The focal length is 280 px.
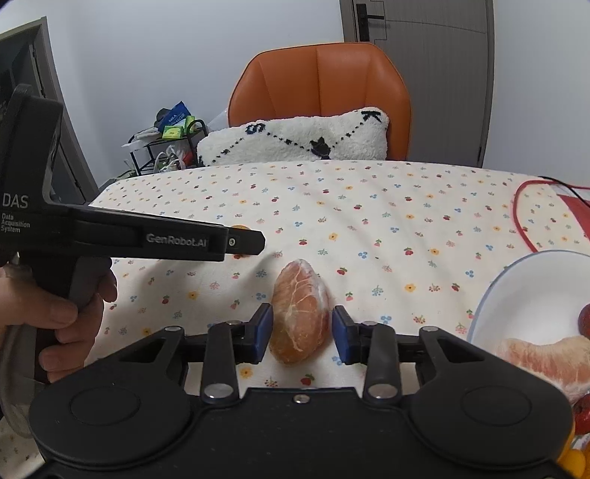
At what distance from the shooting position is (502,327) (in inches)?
4.72

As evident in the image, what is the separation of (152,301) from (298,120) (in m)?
0.570

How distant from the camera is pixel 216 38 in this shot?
138.2cm

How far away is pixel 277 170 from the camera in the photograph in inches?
13.97

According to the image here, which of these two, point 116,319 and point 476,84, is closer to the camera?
point 116,319

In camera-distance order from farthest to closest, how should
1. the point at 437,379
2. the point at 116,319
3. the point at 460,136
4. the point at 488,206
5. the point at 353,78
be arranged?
the point at 460,136
the point at 353,78
the point at 488,206
the point at 116,319
the point at 437,379

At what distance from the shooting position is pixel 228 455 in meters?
0.038

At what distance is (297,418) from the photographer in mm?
49

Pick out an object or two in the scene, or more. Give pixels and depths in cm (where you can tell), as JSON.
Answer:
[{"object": "red date", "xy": [586, 321]}, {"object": "peeled pomelo segment", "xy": [301, 311], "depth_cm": 13.4}, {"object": "cluttered rack", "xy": [162, 146], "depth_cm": 187.0}, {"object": "white bowl", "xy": [526, 285], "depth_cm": 12.9}]

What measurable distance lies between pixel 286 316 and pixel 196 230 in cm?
6.3

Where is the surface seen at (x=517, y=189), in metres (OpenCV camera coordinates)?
(0.269, -0.062, 0.256)

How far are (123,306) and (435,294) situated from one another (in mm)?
249

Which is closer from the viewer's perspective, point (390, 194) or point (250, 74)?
point (390, 194)

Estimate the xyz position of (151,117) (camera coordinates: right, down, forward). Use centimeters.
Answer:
(-113.9, -96.6, 184.6)

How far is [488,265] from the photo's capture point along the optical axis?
0.601 ft

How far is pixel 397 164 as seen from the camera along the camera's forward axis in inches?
13.02

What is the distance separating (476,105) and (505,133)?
292mm

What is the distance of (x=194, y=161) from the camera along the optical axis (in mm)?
1782
